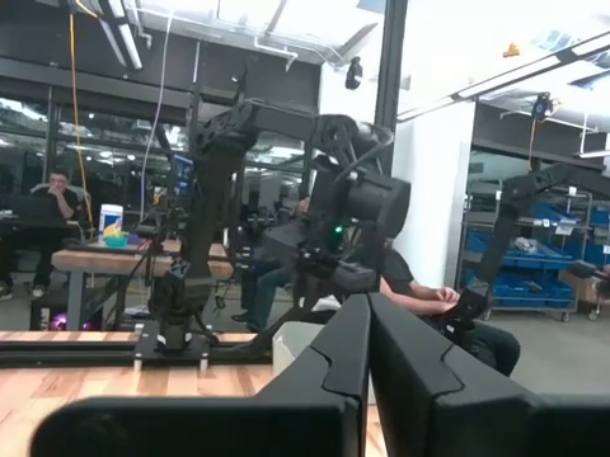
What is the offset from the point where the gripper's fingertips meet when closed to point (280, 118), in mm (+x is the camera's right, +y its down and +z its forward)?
(-53, -181, 502)

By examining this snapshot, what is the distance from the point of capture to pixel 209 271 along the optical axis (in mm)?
742

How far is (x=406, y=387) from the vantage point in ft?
0.228

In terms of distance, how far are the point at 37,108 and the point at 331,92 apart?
291.9cm

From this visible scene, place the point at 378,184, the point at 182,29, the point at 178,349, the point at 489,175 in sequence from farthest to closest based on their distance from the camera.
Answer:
1. the point at 489,175
2. the point at 182,29
3. the point at 178,349
4. the point at 378,184

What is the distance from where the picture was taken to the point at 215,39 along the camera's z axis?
4.508 metres

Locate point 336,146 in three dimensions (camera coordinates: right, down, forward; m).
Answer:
(0.041, -0.106, 0.532)

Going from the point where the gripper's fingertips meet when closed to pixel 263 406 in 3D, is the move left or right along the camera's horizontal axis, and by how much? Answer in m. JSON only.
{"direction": "left", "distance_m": 0.021}

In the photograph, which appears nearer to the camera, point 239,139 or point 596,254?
point 239,139

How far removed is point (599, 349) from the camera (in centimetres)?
365.9

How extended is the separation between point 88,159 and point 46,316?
6.669ft

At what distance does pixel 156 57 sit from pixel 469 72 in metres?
3.057

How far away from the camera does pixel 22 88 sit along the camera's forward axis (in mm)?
3963

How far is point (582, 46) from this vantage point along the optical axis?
246.8 centimetres

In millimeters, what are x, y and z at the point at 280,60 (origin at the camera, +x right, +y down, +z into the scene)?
(-276, -1929, 4754)

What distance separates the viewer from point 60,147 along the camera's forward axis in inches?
159.77

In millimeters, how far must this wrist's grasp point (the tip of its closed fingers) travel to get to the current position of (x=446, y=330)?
906

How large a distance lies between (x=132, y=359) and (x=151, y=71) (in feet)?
13.588

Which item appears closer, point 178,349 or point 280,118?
point 280,118

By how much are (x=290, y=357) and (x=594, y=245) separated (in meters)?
5.364

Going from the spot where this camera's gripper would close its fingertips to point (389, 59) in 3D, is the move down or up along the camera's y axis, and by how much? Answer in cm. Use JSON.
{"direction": "up", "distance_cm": 35.6}

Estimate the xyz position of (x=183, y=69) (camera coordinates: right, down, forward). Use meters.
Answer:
(-1.271, -1.682, 4.436)

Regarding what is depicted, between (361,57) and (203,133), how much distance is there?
170.12 inches

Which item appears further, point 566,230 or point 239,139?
point 566,230

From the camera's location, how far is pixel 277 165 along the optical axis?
4215 millimetres

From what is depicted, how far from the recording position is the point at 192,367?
74.2 centimetres

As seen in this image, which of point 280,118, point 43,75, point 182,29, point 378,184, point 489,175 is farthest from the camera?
point 489,175
